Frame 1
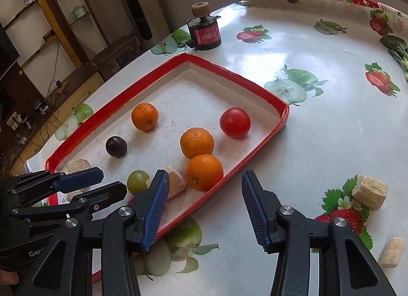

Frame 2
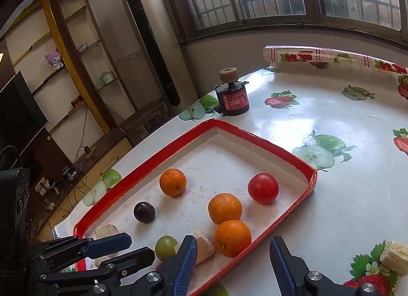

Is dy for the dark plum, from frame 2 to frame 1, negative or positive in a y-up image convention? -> Positive.
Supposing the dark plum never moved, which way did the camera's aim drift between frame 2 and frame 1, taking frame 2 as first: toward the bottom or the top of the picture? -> The bottom.
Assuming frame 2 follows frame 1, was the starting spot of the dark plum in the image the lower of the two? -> No.
